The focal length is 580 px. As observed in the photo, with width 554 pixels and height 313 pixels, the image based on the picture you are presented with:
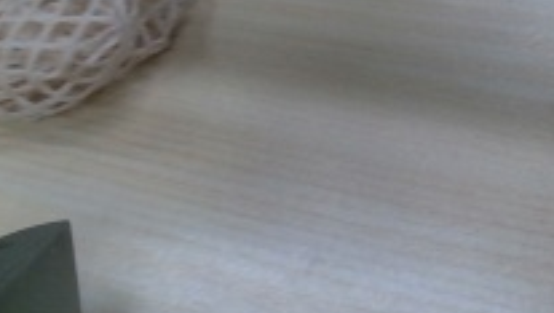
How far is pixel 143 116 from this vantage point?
0.387ft

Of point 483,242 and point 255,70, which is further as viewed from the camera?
point 255,70

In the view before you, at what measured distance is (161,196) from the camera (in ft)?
0.356

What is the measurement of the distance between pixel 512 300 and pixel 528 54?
55 millimetres

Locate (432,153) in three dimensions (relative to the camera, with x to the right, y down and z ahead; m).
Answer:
(0.030, 0.000, 0.111)

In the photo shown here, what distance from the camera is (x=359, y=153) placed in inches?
4.39

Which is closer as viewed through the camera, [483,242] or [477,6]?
[483,242]

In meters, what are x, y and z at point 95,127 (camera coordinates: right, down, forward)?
(-0.036, -0.006, 0.117)

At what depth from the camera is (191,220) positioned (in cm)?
10.6

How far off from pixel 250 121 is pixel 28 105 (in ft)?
0.138

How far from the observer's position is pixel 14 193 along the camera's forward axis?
0.110m

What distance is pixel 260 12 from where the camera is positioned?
0.131m

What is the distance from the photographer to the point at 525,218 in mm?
103

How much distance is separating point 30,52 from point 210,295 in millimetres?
56

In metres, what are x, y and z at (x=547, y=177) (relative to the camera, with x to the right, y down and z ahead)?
(0.051, 0.004, 0.107)

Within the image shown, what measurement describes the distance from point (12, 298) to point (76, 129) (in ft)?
0.185

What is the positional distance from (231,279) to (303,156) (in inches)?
1.09

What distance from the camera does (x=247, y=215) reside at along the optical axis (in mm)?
106

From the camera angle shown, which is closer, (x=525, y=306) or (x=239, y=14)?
(x=525, y=306)

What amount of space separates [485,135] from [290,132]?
0.038 meters

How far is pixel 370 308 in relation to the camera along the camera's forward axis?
96 mm
